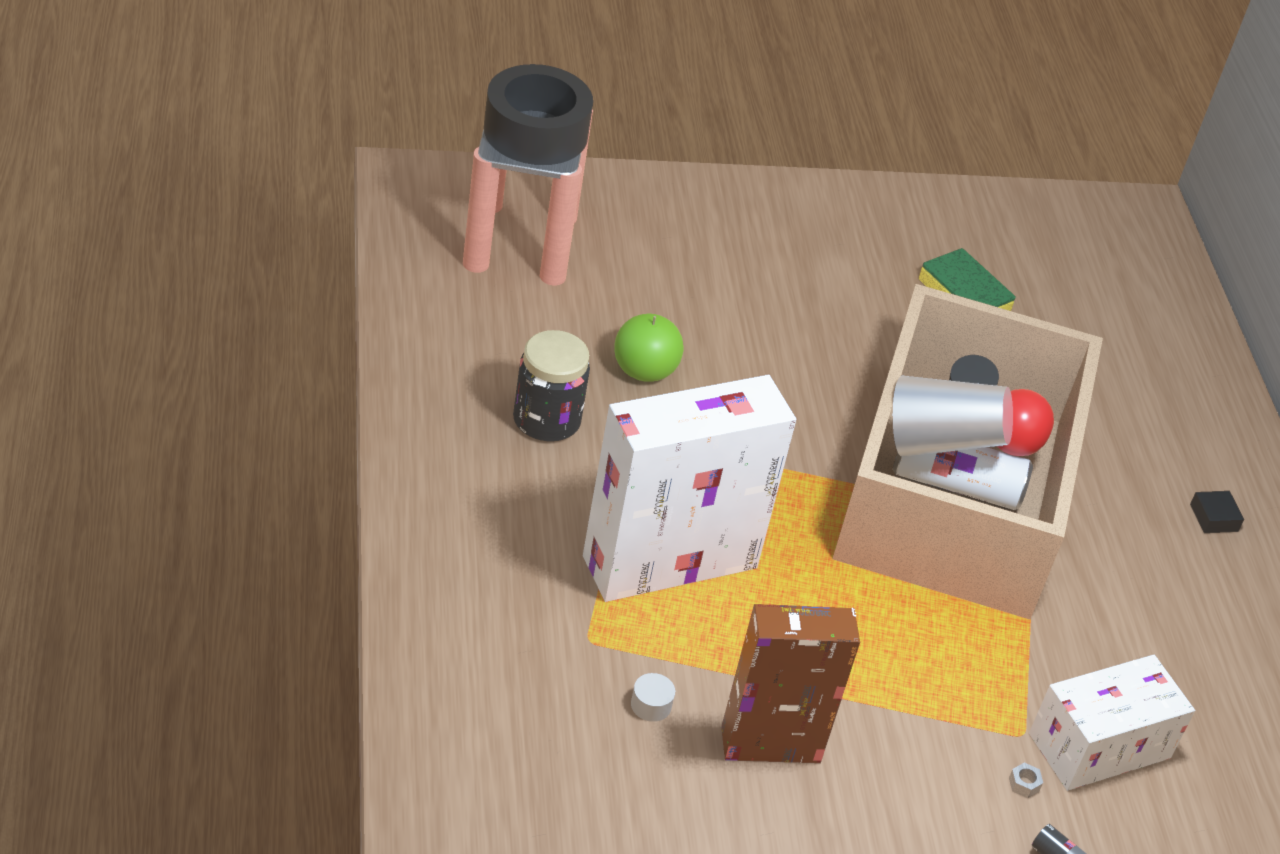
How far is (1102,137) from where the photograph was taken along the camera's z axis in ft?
12.480

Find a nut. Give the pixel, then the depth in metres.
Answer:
[1028,774], 1.929 metres

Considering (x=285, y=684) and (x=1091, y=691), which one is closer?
(x=1091, y=691)

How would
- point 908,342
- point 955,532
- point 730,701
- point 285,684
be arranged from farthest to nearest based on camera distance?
point 285,684, point 908,342, point 955,532, point 730,701

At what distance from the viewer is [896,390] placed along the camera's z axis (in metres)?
2.088

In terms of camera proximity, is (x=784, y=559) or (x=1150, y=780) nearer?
(x=1150, y=780)

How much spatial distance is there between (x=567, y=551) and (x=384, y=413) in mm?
251

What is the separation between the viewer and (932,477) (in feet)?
7.058

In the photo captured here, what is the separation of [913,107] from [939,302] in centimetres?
164.6

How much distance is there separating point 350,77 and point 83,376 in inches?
33.13

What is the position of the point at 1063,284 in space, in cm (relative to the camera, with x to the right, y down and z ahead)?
(48.6, -16.4, 244.7)

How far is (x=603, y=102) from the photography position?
367.5 cm

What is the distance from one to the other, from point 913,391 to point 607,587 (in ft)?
1.184

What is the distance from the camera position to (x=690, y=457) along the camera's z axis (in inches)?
75.08

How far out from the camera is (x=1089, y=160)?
147.59 inches

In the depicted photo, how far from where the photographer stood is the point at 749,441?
1923 millimetres

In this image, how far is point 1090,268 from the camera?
2475 mm

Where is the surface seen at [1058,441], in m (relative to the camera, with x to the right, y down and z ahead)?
(0.433, 0.015, 2.207)
